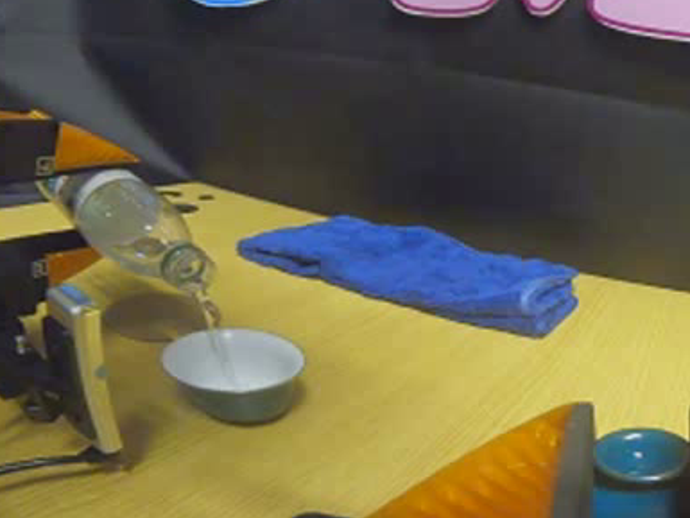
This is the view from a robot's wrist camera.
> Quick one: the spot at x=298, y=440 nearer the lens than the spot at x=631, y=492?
No
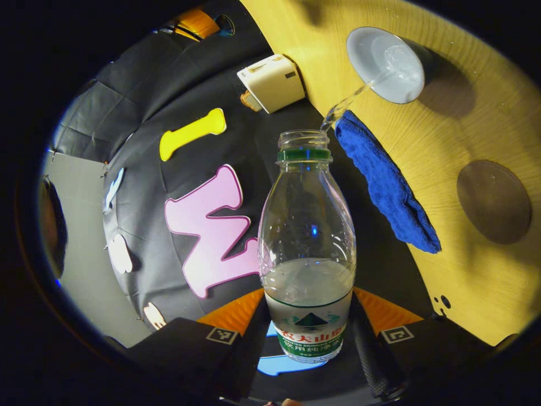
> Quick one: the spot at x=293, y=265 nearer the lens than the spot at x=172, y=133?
Yes
